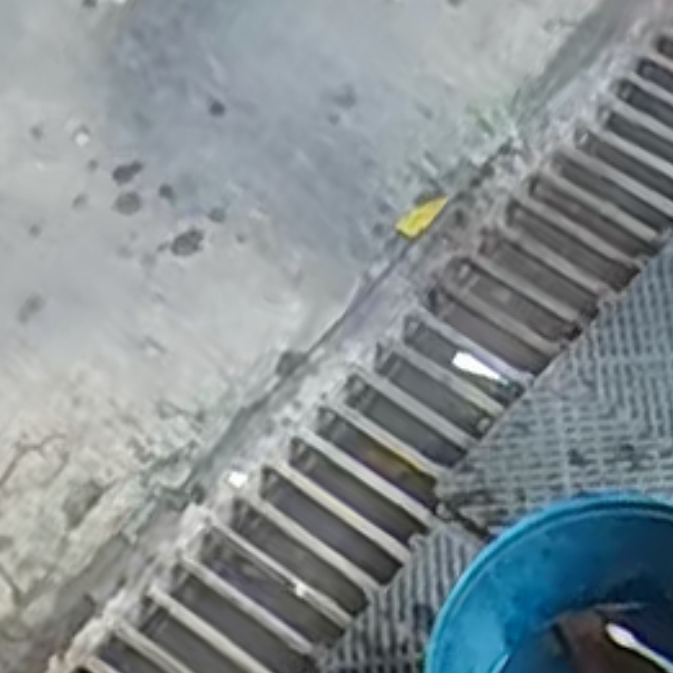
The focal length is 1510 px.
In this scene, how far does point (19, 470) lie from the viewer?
1.742 meters

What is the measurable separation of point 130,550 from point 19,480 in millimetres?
163

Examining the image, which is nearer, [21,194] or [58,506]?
[58,506]

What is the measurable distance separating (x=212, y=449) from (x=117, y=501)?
122 mm

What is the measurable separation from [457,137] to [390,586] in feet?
2.231

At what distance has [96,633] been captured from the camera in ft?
5.273

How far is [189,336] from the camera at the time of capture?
1.838m

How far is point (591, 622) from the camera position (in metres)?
1.331

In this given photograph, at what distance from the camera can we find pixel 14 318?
6.145ft

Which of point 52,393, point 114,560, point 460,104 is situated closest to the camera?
point 114,560

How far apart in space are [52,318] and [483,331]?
0.519m

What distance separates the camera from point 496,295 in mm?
1831

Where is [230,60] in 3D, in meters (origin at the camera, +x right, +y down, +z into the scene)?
(-0.138, -0.365, 2.092)

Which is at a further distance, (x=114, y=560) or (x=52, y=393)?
(x=52, y=393)

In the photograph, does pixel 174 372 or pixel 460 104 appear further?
pixel 460 104

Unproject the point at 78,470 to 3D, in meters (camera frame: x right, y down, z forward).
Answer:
(-0.290, 0.152, 1.727)

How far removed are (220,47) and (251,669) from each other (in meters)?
0.918

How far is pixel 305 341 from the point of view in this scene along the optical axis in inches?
71.83

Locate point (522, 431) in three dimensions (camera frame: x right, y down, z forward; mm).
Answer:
(206, 105, 1670)

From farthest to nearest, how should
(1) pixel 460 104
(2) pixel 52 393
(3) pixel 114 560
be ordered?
1. (1) pixel 460 104
2. (2) pixel 52 393
3. (3) pixel 114 560

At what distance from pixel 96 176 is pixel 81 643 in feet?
2.111

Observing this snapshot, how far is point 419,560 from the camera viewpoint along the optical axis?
1.591 metres

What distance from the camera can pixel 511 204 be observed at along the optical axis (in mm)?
1919
